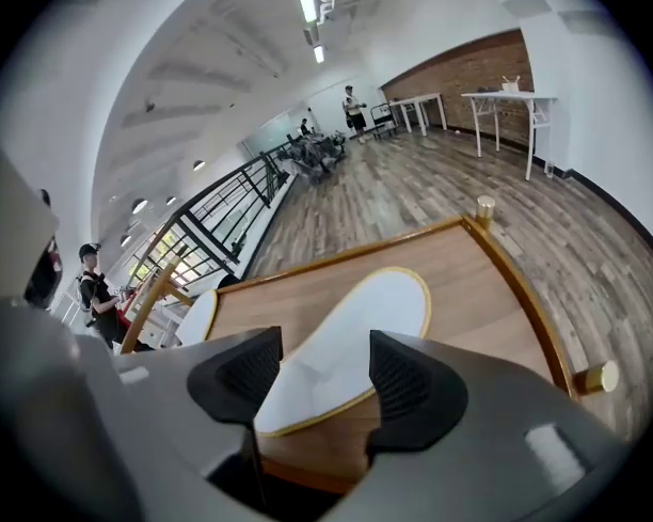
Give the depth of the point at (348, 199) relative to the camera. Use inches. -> 73.1 in
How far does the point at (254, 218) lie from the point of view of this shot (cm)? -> 233.3 cm
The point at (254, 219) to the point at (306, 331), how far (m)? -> 2.490 m
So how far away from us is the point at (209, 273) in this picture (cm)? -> 175.9 cm
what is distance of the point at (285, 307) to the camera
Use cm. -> 24.7 cm
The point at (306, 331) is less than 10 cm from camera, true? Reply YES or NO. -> NO
